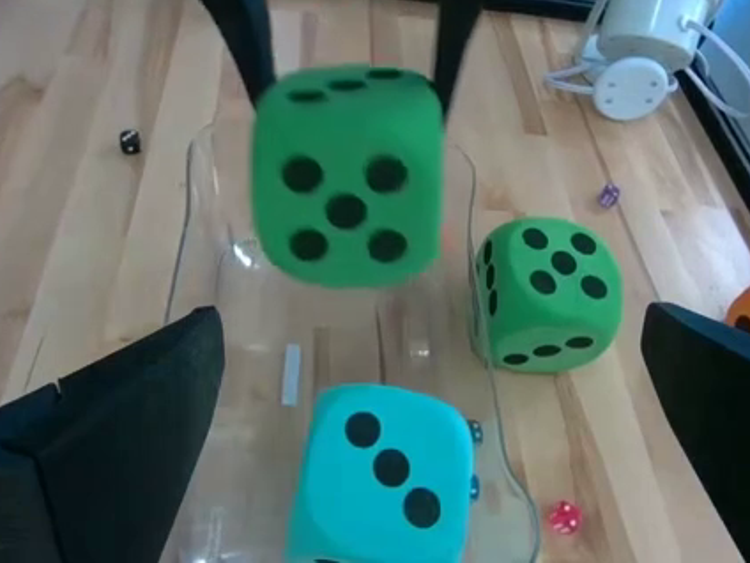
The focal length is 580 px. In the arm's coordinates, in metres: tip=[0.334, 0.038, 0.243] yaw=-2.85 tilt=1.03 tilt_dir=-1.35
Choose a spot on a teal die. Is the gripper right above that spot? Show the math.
Teal die: at (381, 510)
Spot straight below the gripper: (369, 537)
Error right in the picture ≈ 0.005 m
Error up in the picture ≈ 0.010 m
Picture right, in the arm's axes = (cos(yaw), sin(yaw)) = (cos(-2.85), sin(-2.85)) = (-0.958, -0.287)
Picture up, in the arm's axes = (-sin(yaw), cos(yaw)) = (0.287, -0.958)
Move = error right * picture right + error up * picture up = 0.005 * (-0.958, -0.287) + 0.010 * (0.287, -0.958) = (-0.002, -0.011) m
New position = tip + move = (0.334, 0.038) + (-0.002, -0.011) = (0.332, 0.027) m
Length of the move = sqrt((-0.002)^2 + (-0.011)^2) = 0.011 m
Lined up (within 0.02 m)? 0.011 < 0.02, so yes
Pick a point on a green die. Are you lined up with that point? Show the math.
Green die: at (349, 130)
Spot straight below the gripper: (369, 537)
Error right in the picture ≈ -0.022 m
Error up in the picture ≈ 0.115 m
Picture right, in the arm's axes = (cos(yaw), sin(yaw)) = (cos(-2.85), sin(-2.85)) = (-0.958, -0.287)
Picture up, in the arm's axes = (-sin(yaw), cos(yaw)) = (0.287, -0.958)
Move = error right * picture right + error up * picture up = -0.022 * (-0.958, -0.287) + 0.115 * (0.287, -0.958) = (0.054, -0.104) m
New position = tip + move = (0.334, 0.038) + (0.054, -0.104) = (0.388, -0.066) m
Length of the move = sqrt(0.054^2 + (-0.104)^2) = 0.117 m
Lined up (within 0.02 m)? 0.117 >= 0.02, so no
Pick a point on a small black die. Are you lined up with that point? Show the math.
Small black die: at (128, 137)
Spot straight below the gripper: (369, 537)
Error right in the picture ≈ -0.190 m
Error up in the picture ≈ 0.282 m
Picture right, in the arm's axes = (cos(yaw), sin(yaw)) = (cos(-2.85), sin(-2.85)) = (-0.958, -0.287)
Picture up, in the arm's axes = (-sin(yaw), cos(yaw)) = (0.287, -0.958)
Move = error right * picture right + error up * picture up = -0.190 * (-0.958, -0.287) + 0.282 * (0.287, -0.958) = (0.263, -0.216) m
New position = tip + move = (0.334, 0.038) + (0.263, -0.216) = (0.597, -0.178) m
Length of the move = sqrt(0.263^2 + (-0.216)^2) = 0.340 m
Lined up (within 0.02 m)? 0.340 >= 0.02, so no
